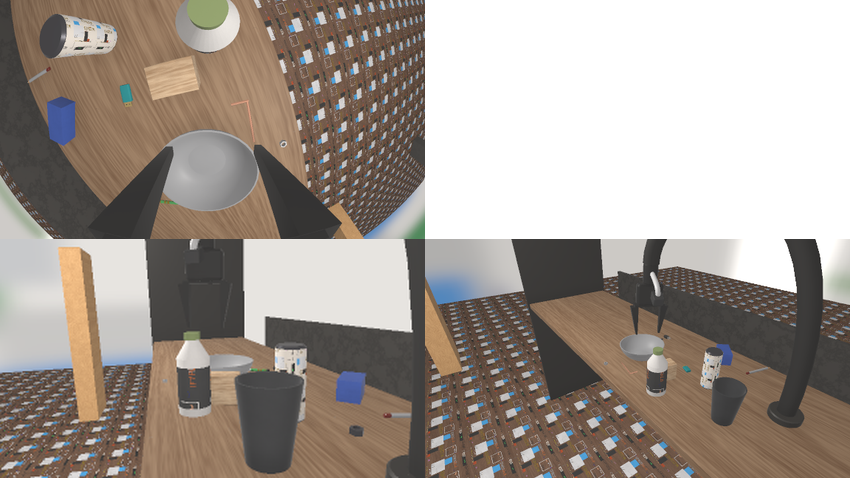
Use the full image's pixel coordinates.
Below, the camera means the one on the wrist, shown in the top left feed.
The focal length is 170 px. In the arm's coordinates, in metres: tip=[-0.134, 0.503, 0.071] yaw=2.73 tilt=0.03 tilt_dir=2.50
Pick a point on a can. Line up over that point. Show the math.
Can: pixel (75, 36)
Going straight down, the gripper lands at: (210, 102)
Error right in the image ≈ -0.155 m
Error up in the image ≈ 0.119 m
Image right, in the arm's axes = (cos(yaw), sin(yaw)) = (cos(2.73), sin(2.73)) = (-0.916, 0.400)
Image up, in the arm's axes = (-sin(yaw), cos(yaw)) = (-0.400, -0.916)
Move = error right * image right + error up * image up = -0.155 * (-0.916, 0.400) + 0.119 * (-0.400, -0.916) = (0.094, -0.171) m
New position = tip + move = (-0.134, 0.503) + (0.094, -0.171) = (-0.040, 0.332) m
Length of the move = sqrt(0.094^2 + (-0.171)^2) = 0.195 m
Lined up already (within 0.02 m)? 0.195 >= 0.02, so no
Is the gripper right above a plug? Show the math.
Plug: pixel (126, 95)
Going straight down, the gripper lands at: (210, 102)
Error right in the image ≈ -0.144 m
Error up in the image ≈ 0.022 m
Image right, in the arm's axes = (cos(yaw), sin(yaw)) = (cos(2.73), sin(2.73)) = (-0.916, 0.400)
Image up, in the arm's axes = (-sin(yaw), cos(yaw)) = (-0.400, -0.916)
Move = error right * image right + error up * image up = -0.144 * (-0.916, 0.400) + 0.022 * (-0.400, -0.916) = (0.123, -0.078) m
New position = tip + move = (-0.134, 0.503) + (0.123, -0.078) = (-0.011, 0.425) m
Length of the move = sqrt(0.123^2 + (-0.078)^2) = 0.146 m
Lined up (within 0.02 m)? 0.146 >= 0.02, so no
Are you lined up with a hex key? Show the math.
Hex key: pixel (249, 115)
Going straight down, the gripper lands at: (210, 102)
Error right in the image ≈ 0.067 m
Error up in the image ≈ -0.023 m
Image right, in the arm's axes = (cos(yaw), sin(yaw)) = (cos(2.73), sin(2.73)) = (-0.916, 0.400)
Image up, in the arm's axes = (-sin(yaw), cos(yaw)) = (-0.400, -0.916)
Move = error right * image right + error up * image up = 0.067 * (-0.916, 0.400) + (-0.023) * (-0.400, -0.916) = (-0.052, 0.048) m
New position = tip + move = (-0.134, 0.503) + (-0.052, 0.048) = (-0.186, 0.551) m
Length of the move = sqrt((-0.052)^2 + 0.048^2) = 0.071 m
Lined up (within 0.02 m)? 0.071 >= 0.02, so no
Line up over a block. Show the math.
Block: pixel (172, 77)
Going straight down, the gripper lands at: (210, 102)
Error right in the image ≈ -0.048 m
Error up in the image ≈ 0.052 m
Image right, in the arm's axes = (cos(yaw), sin(yaw)) = (cos(2.73), sin(2.73)) = (-0.916, 0.400)
Image up, in the arm's axes = (-sin(yaw), cos(yaw)) = (-0.400, -0.916)
Move = error right * image right + error up * image up = -0.048 * (-0.916, 0.400) + 0.052 * (-0.400, -0.916) = (0.023, -0.067) m
New position = tip + move = (-0.134, 0.503) + (0.023, -0.067) = (-0.111, 0.436) m
Length of the move = sqrt(0.023^2 + (-0.067)^2) = 0.071 m
Lined up already (within 0.02 m)? 0.071 >= 0.02, so no
